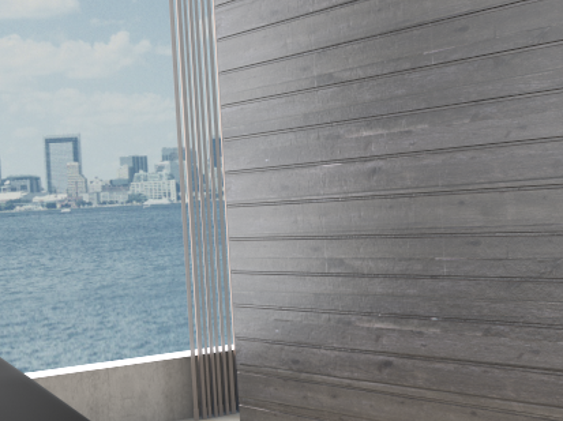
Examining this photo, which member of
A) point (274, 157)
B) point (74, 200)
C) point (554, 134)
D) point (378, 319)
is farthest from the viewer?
point (74, 200)

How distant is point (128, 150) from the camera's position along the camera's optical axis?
3367 centimetres

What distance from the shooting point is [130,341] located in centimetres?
3371

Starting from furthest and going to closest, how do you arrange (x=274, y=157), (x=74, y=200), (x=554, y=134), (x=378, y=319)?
(x=74, y=200), (x=274, y=157), (x=378, y=319), (x=554, y=134)

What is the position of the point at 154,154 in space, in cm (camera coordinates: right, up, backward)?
(-347, 154, -3373)

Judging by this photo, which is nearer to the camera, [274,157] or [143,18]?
[274,157]

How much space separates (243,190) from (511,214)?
4.72ft

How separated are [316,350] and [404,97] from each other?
3.26 feet

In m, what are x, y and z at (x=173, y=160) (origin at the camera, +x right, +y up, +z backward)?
(-2.95, 1.39, -33.75)

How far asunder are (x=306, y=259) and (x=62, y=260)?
98.6 feet

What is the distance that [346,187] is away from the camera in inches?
157

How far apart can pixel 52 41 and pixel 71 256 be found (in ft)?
19.3

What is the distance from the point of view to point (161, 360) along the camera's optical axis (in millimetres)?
5071

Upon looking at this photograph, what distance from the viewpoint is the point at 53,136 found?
33.6m

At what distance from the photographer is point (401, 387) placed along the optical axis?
149 inches

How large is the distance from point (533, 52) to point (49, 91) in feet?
103

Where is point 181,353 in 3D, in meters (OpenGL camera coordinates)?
(-0.42, -0.62, -5.25)

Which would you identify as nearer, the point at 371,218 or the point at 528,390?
the point at 528,390

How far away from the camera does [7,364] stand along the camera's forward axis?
116 inches

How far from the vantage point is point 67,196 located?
33624 mm

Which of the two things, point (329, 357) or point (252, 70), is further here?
point (252, 70)

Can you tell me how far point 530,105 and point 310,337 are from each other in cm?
134

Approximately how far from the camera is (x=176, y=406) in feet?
16.7
